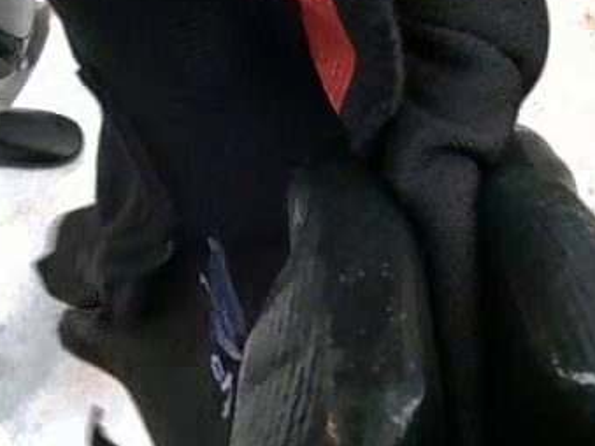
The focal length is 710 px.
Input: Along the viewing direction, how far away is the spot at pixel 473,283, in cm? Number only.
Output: 6.5
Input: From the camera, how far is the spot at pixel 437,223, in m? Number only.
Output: 0.067
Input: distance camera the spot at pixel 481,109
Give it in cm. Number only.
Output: 7.2
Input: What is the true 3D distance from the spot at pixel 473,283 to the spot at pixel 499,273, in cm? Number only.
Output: 0.3
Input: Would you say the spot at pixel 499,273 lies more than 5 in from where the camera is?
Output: no
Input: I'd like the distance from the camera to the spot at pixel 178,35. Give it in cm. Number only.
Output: 9.8
